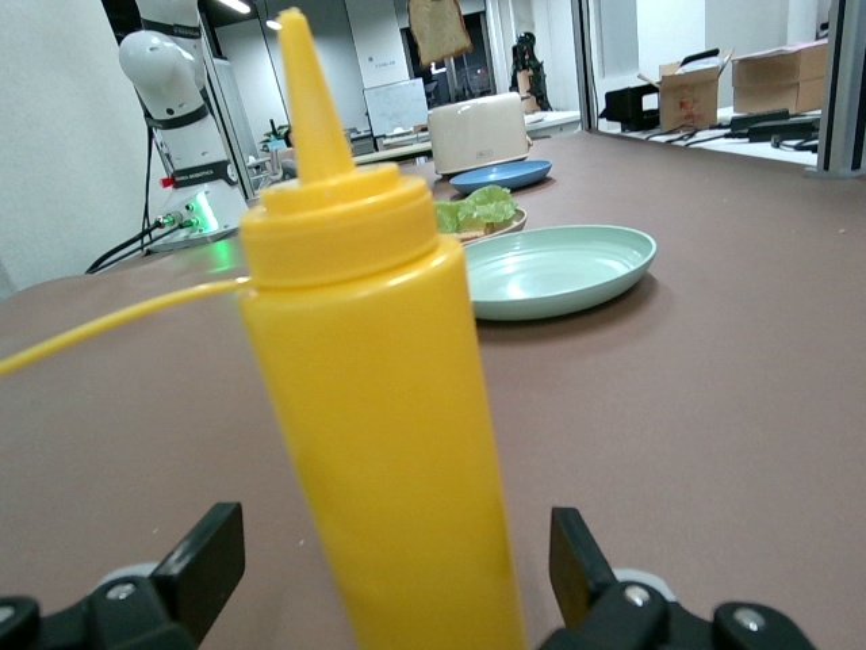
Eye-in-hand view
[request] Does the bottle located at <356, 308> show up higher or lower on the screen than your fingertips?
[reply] higher
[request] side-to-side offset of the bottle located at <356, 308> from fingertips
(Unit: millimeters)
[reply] left by 3 mm
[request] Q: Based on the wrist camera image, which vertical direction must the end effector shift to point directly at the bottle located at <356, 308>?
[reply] up
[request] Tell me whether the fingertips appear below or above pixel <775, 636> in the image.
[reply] above
